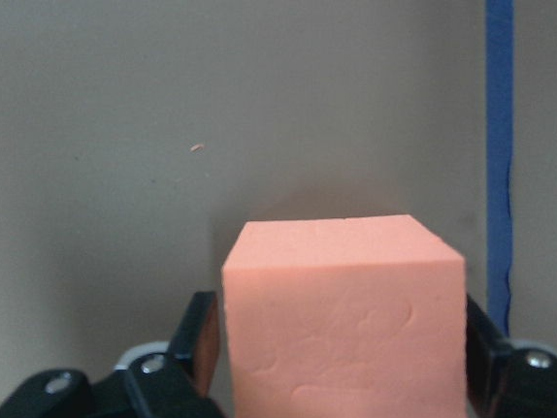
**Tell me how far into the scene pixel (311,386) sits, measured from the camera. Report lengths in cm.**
~11.8 centimeters

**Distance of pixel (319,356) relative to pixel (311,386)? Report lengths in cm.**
~0.9 centimeters

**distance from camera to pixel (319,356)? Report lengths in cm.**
~11.6 centimeters

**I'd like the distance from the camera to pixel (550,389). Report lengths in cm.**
~9.4 centimeters

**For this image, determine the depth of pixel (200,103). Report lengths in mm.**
~168 millimeters

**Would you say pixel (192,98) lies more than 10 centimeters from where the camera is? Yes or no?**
Yes

